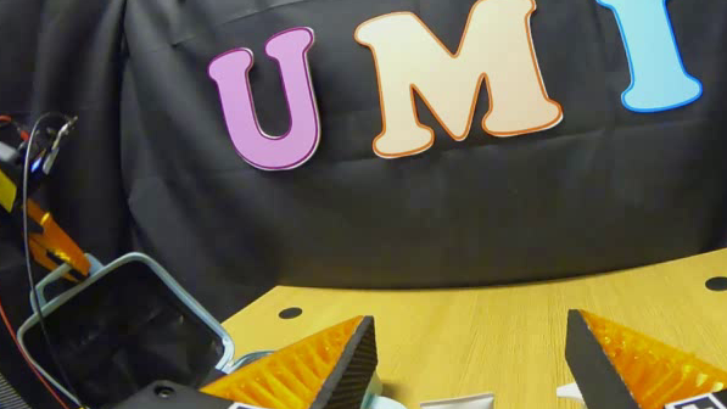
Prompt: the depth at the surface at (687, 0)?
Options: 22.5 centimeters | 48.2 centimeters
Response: 48.2 centimeters

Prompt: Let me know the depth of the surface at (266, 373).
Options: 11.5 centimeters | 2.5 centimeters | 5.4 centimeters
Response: 11.5 centimeters

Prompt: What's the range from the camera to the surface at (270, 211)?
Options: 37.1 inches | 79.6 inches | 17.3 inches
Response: 37.1 inches

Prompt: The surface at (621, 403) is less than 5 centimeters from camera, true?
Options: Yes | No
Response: No

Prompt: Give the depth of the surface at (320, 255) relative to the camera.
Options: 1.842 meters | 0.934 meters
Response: 0.934 meters

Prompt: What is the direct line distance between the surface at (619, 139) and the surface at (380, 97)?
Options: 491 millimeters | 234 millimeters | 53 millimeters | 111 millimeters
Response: 491 millimeters

